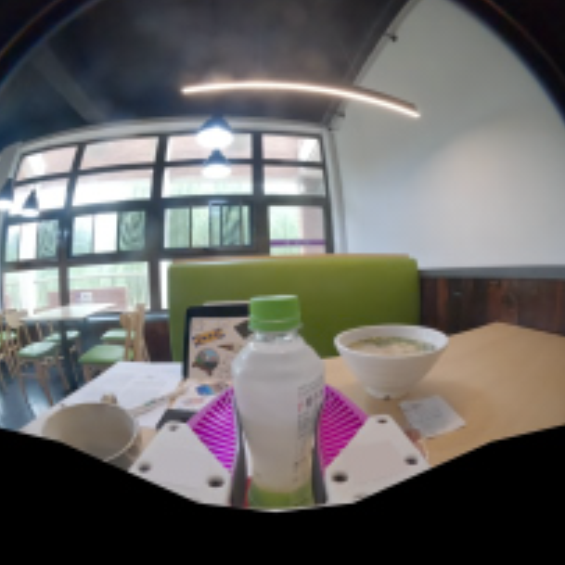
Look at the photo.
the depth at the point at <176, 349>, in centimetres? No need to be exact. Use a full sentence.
Relative to the camera, the point at <176, 349> sits at a depth of 104 cm.

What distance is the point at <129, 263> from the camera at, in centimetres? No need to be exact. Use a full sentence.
The z-distance from the camera to the point at <129, 263> is 258 cm.

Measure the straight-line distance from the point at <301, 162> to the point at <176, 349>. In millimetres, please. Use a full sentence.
The 3D distance between the point at <301, 162> and the point at <176, 349> comes to 3002 mm.

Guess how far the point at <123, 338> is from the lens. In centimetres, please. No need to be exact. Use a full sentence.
The distance from the camera to the point at <123, 338> is 190 cm.

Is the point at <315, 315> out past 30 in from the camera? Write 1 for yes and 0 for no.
1

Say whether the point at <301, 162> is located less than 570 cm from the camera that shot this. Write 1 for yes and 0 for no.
1

